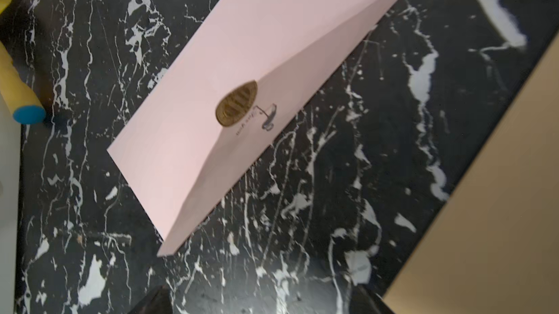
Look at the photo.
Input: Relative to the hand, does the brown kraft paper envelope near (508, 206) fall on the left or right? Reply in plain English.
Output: The brown kraft paper envelope near (508, 206) is positioned to the gripper's right.
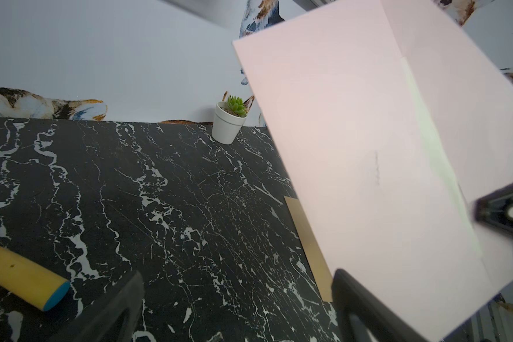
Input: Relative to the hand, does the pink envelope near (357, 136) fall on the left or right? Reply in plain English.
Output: The pink envelope near (357, 136) is positioned to the gripper's right.
